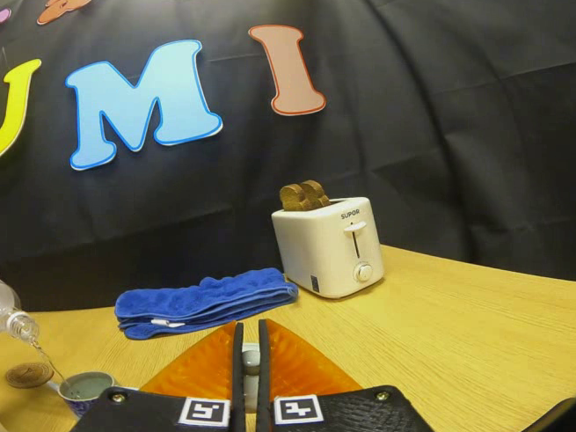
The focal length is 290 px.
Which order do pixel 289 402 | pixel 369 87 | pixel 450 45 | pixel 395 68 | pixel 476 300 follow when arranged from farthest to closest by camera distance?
pixel 369 87 > pixel 395 68 > pixel 450 45 > pixel 476 300 > pixel 289 402

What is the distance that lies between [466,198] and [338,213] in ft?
1.311

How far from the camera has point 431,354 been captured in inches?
8.94

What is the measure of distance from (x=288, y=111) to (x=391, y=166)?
0.317 m

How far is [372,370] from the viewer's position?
0.233m

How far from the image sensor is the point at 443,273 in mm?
413

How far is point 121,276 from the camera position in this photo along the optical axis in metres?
0.571

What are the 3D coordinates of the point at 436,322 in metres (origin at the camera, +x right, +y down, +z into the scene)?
(0.182, 0.144, 0.283)

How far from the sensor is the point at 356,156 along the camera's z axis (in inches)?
29.34

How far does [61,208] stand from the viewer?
51.7 cm

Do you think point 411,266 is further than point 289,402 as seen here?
Yes

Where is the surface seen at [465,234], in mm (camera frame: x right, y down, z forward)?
(454, 58, 613)

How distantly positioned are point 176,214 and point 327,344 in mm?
462

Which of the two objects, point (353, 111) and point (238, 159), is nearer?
point (238, 159)

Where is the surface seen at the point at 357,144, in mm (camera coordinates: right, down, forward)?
(197, -220, 744)

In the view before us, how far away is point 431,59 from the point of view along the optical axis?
54.7 centimetres

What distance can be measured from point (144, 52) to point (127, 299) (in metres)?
0.720

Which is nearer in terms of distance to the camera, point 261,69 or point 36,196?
point 36,196

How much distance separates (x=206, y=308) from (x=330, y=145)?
54.4cm

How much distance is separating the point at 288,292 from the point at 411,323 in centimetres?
22.2

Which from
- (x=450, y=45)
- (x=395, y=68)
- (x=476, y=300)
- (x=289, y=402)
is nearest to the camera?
(x=289, y=402)

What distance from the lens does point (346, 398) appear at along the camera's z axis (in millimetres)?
68

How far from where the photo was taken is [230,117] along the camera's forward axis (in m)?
0.634
